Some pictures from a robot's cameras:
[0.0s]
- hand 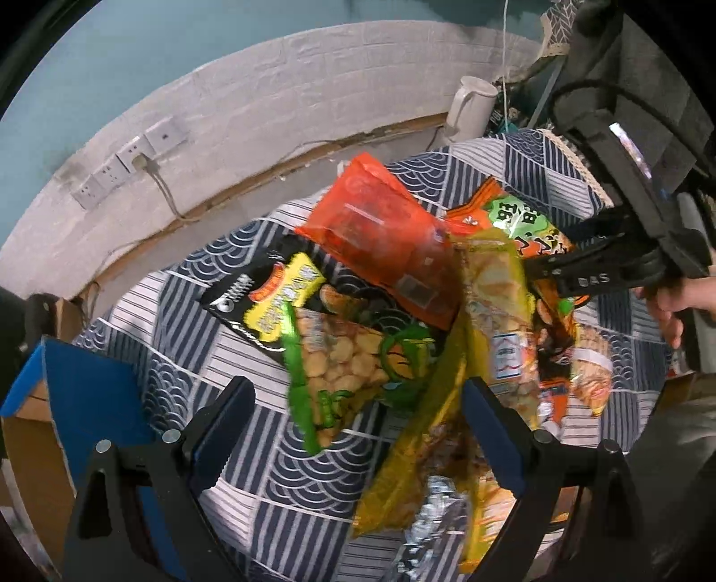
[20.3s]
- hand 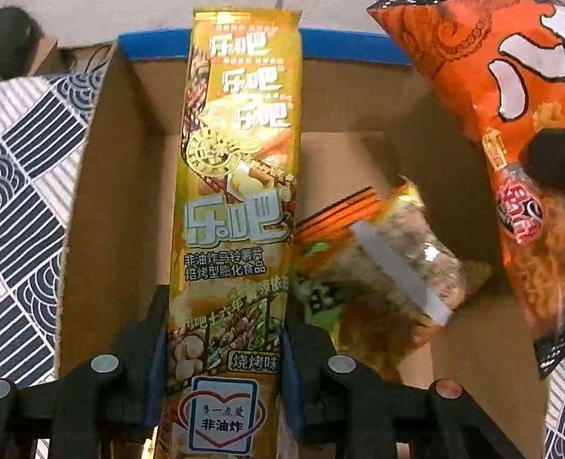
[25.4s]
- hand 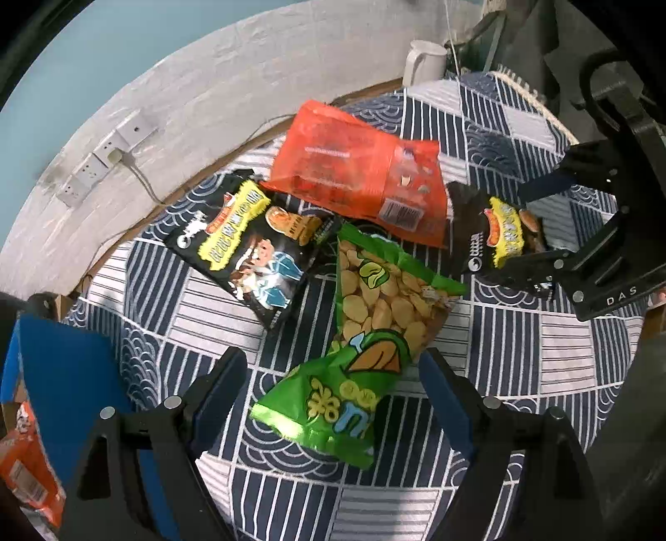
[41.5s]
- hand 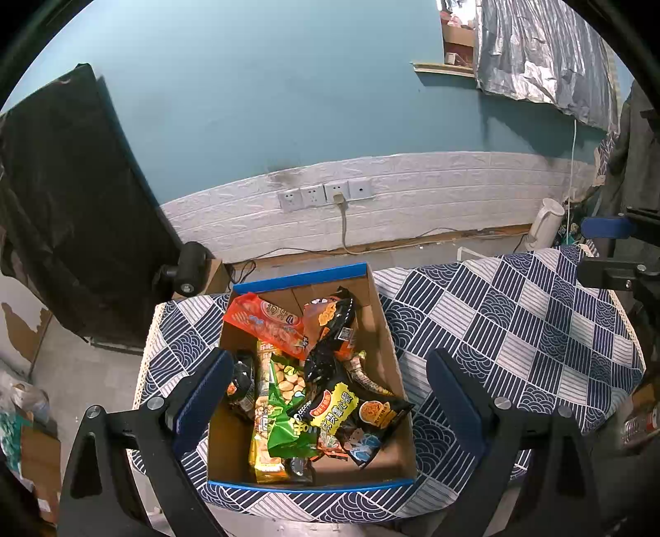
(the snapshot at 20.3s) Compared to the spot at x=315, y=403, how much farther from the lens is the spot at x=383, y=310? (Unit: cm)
9.9 centimetres farther.
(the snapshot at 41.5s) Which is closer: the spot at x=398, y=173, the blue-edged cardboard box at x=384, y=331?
The closer one is the blue-edged cardboard box at x=384, y=331.
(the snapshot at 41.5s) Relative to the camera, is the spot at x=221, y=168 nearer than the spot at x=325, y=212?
Yes
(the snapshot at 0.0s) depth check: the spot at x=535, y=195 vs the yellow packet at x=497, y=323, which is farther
The spot at x=535, y=195 is further.
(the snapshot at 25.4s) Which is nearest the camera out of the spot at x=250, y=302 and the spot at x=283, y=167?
The spot at x=250, y=302, it seems.
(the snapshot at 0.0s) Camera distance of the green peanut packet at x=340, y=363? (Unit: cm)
Around 14.0 centimetres.
